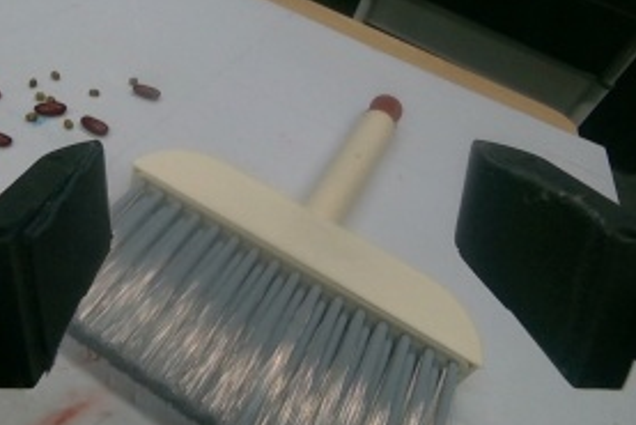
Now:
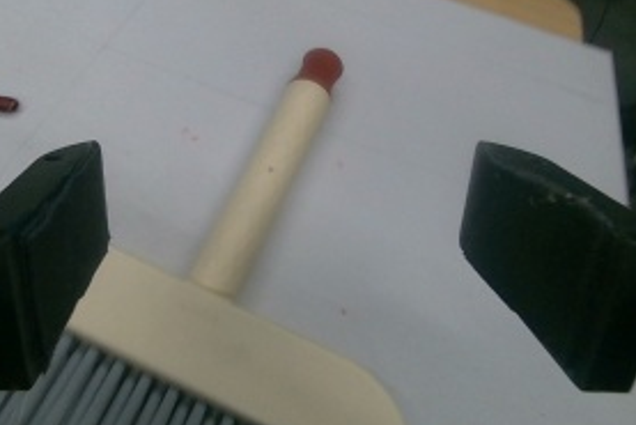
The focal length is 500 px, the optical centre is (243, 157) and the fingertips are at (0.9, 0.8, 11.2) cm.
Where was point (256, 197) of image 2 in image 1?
[349, 171]
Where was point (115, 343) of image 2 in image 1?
[255, 232]
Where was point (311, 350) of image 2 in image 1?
[402, 267]
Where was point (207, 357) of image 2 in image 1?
[324, 254]
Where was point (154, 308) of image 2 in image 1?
[282, 218]
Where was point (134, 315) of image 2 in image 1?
[269, 218]
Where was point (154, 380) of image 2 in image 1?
[280, 267]
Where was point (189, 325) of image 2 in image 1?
[309, 233]
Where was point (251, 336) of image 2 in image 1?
[356, 249]
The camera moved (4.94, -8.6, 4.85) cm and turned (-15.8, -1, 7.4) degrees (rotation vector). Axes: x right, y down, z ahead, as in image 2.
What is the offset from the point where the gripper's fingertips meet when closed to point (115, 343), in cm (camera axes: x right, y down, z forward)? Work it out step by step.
In image 1: (255, 232)
Lens distortion: small
Corrected for the turn = (255, 232) rotated by (15.8, 1, -7.4) degrees = (264, 91)
Shift in y = 91 - 343 = -252 px
Pixels from centre = 91 - 157 = -66 px
Depth = (focal length * move down - pixels from centre * move ahead) / shift = (500 * (-8.6) - (-66) * 4.85) / (-252) = (-4300 - (-320.1)) / (-252) = -3979.9 / (-252) = 15.8 cm
Right of the camera = (x - centre x) * depth / focal length = (115 - 243) * 15.8 / 500 = -4.0 cm
Down from the camera = (y - centre y) * depth / focal length = (343 - 157) * 15.8 / 500 = 5.9 cm
Offset = (right, down, depth) - fingertips = (-4.0, 5.9, 15.8) - (0.9, 0.8, 11.2) = (-4.9, 5.1, 4.6) cm
Is that point where the fingertips would close? no
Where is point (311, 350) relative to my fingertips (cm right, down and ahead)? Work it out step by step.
In image 1: (402, 267)
Lens distortion: small
Corrected for the turn = (402, 267) rotated by (15.8, 1, -7.4) degrees = (413, 106)
Shift in y = 106 - 350 = -244 px
Pixels from centre = 106 - 157 = -51 px
Depth = (focal length * move down - pixels from centre * move ahead) / shift = (500 * (-8.6) - (-51) * 4.85) / (-244) = (-4300 - (-247.35)) / (-244) = -4052.65 / (-244) = 16.6 cm
Right of the camera = (x - centre x) * depth / focal length = (311 - 243) * 16.6 / 500 = 2.3 cm
Down from the camera = (y - centre y) * depth / focal length = (350 - 157) * 16.6 / 500 = 6.4 cm
Offset = (right, down, depth) - fingertips = (2.3, 6.4, 16.6) - (0.9, 0.8, 11.2) = (1.4, 5.6, 5.4) cm
Is that point where the fingertips would close? no
